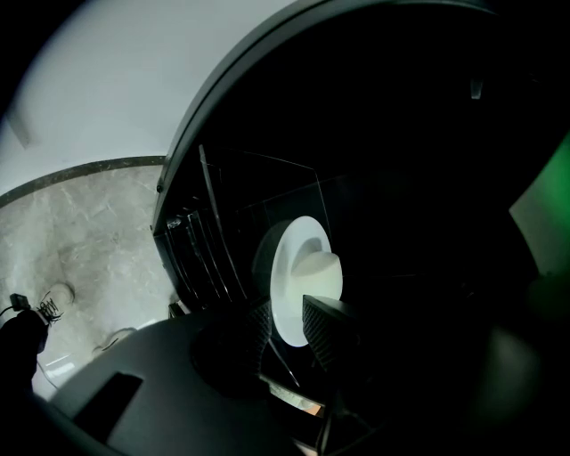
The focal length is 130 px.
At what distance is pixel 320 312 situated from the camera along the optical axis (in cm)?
7.6

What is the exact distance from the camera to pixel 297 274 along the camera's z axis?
12.1cm

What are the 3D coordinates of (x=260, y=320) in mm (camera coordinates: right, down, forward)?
(-18, 64, 82)

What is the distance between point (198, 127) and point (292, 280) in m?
0.136

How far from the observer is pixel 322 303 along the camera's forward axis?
8.1 cm

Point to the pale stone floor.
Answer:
(80, 232)

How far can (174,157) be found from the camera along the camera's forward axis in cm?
8.8

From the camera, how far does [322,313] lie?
72 millimetres

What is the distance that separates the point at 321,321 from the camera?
0.073 metres

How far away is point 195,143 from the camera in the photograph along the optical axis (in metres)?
0.072

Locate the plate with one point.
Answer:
(283, 298)

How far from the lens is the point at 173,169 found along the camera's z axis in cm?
9.5

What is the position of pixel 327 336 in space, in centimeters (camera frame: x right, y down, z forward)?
(2.4, 6.3, 6.5)
